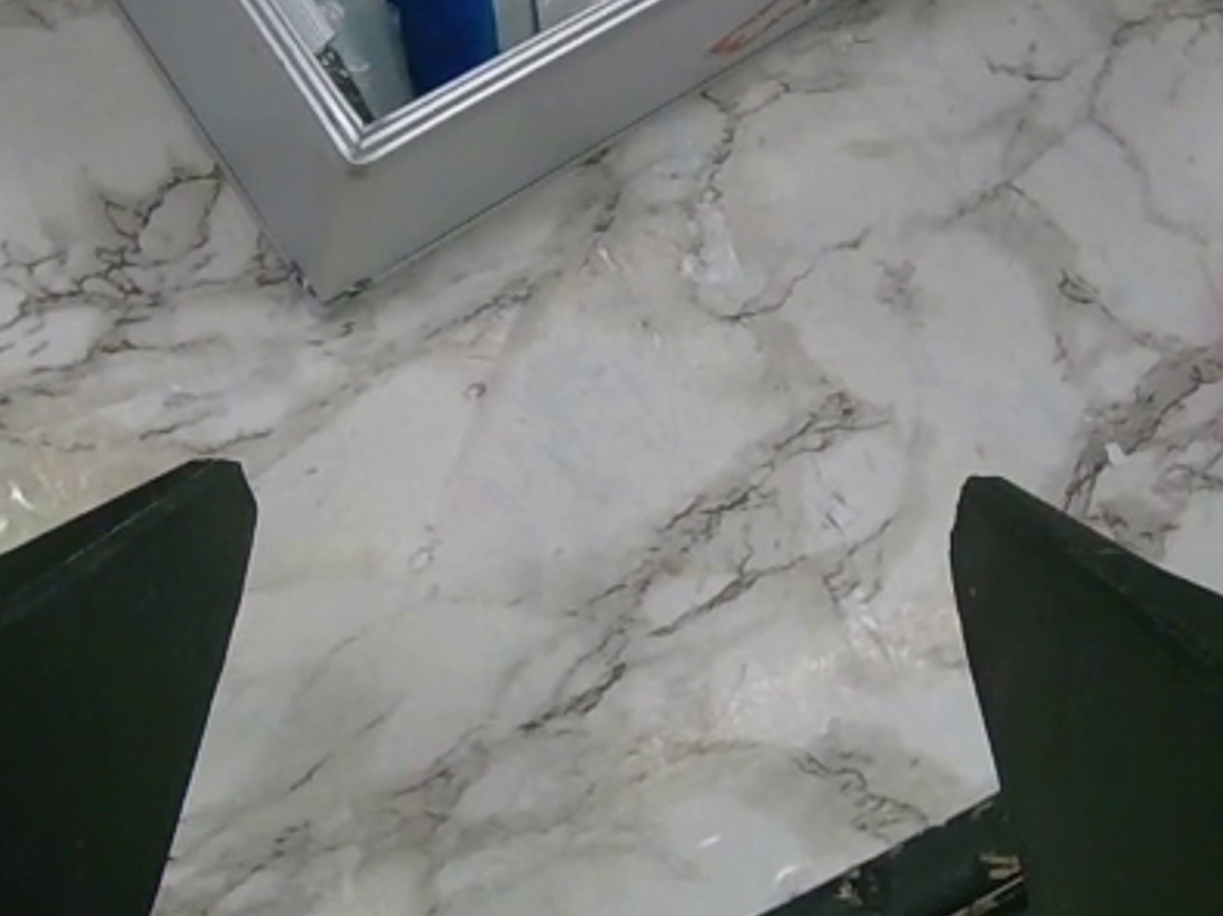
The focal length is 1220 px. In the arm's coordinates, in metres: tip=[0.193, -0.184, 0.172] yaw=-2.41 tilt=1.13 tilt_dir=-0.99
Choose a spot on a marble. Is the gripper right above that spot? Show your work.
Marble: at (602, 666)
Where the gripper would land: (423, 574)
Gap right in the picture ≈ 0.045 m
Gap up in the picture ≈ -0.023 m
Picture right, in the arm's axes = (cos(yaw), sin(yaw)) = (cos(-2.41), sin(-2.41)) = (-0.744, -0.668)
Picture up, in the arm's axes = (-sin(yaw), cos(yaw)) = (0.668, -0.744)
Move = gap right × picture right + gap up × picture up = 0.045 × (-0.744, -0.668) + (-0.023) × (0.668, -0.744) = (-0.049, -0.013) m
New position = tip + move = (0.193, -0.184) + (-0.049, -0.013) = (0.144, -0.197) m
Distance to move = √((-0.049)² + (-0.013)²) = 0.051 m
Lined up (within 0.02 m)? 0.051 ≥ 0.02, so no
